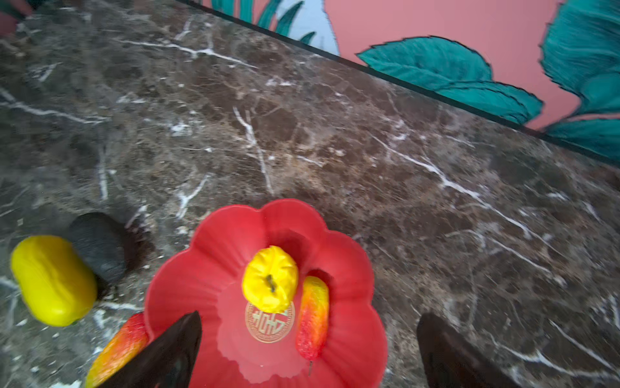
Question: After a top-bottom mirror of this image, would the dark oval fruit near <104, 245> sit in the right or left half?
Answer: Left.

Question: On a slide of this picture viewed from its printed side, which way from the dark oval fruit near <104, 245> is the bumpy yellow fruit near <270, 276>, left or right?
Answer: Right.

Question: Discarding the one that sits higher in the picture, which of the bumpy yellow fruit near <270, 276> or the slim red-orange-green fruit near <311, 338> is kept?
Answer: The slim red-orange-green fruit.

